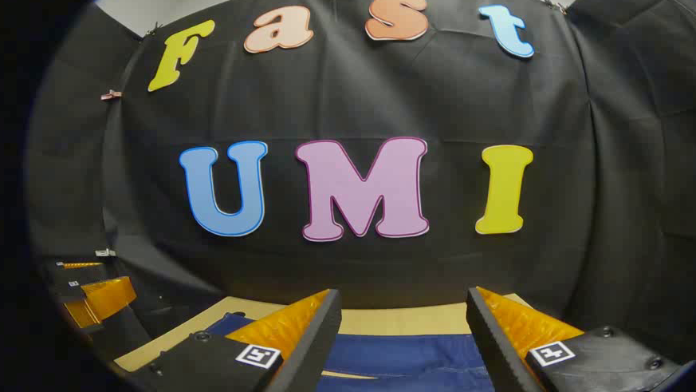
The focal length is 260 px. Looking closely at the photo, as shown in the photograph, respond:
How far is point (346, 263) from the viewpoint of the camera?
660mm

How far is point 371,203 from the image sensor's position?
0.611 meters

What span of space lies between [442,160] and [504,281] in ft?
1.538

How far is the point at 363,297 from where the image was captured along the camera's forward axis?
68.2cm

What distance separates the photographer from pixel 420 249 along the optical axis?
0.630 meters

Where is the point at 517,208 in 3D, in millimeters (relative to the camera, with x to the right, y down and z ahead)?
(456, 47, 580)

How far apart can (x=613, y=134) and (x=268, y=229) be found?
1.130 metres

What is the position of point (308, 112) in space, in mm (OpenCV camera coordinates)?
(-106, -236, 610)

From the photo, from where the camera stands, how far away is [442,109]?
56.1 cm

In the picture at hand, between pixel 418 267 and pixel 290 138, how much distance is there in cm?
50.4

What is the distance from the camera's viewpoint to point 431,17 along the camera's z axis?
0.523 meters

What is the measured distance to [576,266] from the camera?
1.913 ft

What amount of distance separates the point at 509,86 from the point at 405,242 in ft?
1.845

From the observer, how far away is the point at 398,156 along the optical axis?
58.0 centimetres

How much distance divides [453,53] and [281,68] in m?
0.467

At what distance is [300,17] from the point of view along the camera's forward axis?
576 millimetres

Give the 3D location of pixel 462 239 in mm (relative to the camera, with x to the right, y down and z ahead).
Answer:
(296, 136, 615)

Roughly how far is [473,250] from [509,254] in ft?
0.406
